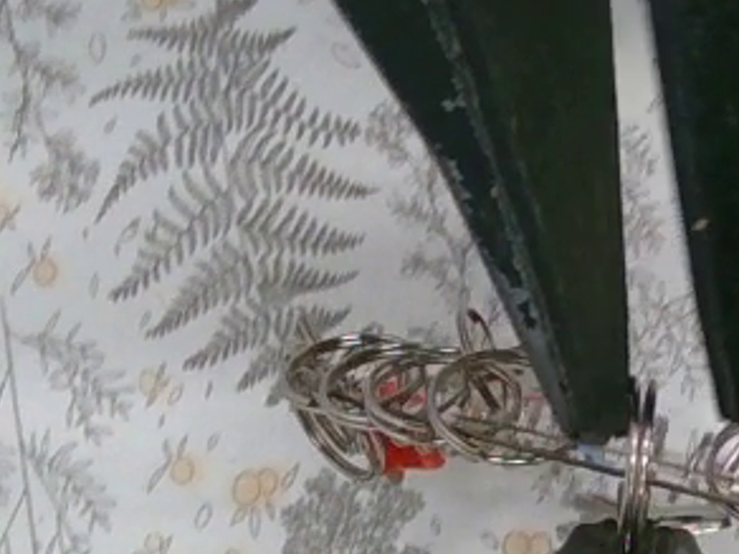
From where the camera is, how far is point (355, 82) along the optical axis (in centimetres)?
41.0

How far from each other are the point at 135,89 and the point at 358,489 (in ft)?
0.55

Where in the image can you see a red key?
(403,454)

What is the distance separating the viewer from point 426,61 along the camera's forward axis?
4.35 inches

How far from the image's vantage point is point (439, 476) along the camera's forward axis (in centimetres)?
37.3

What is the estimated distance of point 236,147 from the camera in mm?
419

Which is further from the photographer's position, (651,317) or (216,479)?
(216,479)

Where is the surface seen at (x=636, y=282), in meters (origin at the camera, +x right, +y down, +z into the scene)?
(0.090, 0.001, 0.367)

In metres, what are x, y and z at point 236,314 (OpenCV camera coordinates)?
(-0.044, 0.014, 0.406)

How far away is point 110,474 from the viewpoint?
409mm

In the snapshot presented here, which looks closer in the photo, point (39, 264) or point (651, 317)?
point (651, 317)

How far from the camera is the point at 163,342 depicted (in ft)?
1.35

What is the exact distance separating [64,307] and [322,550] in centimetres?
12.8

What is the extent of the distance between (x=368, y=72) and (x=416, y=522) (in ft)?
0.53

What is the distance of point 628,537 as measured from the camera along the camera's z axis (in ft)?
0.41

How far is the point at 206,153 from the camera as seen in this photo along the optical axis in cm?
42.2

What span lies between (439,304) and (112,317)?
4.61 inches

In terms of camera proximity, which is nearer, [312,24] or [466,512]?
[466,512]
